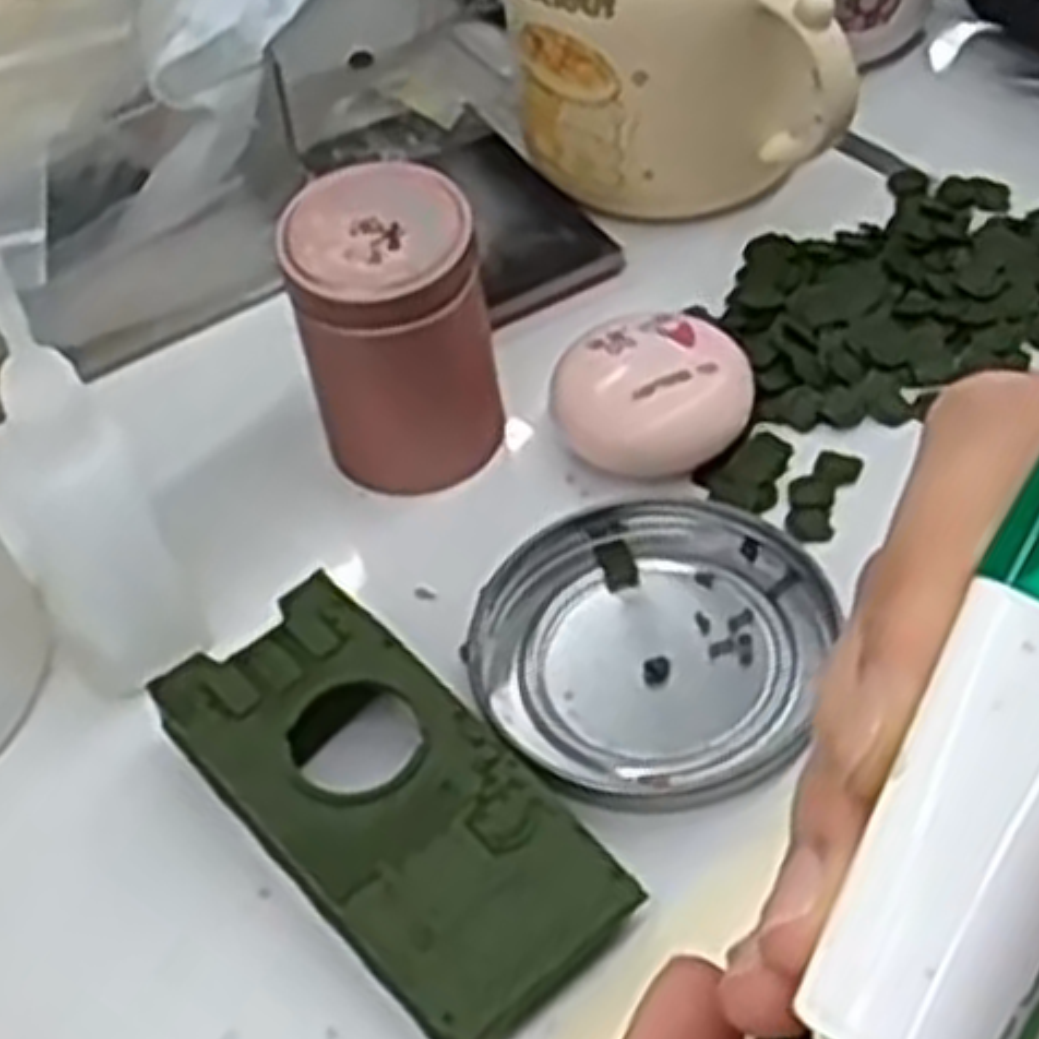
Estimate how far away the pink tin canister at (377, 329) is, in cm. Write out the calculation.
Endpoints: (364, 162), (424, 494)
Real size ≈ 8.1 cm
Size in the image = √((424 − 364)² + (494 − 162)²) = 337 px
Focal length ≈ 1690 px
Depth = focal length × real size / size in the image = 1690 × 8.1 / 337 = 40.6 cm
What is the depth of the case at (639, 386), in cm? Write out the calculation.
Endpoints: (549, 395), (754, 395)
Real size ≈ 5.1 cm
Size in the image = 754 − 549 = 205 px
Depth = focal length × real size / size in the image = 1690 × 5.1 / 205 = 42.0 cm
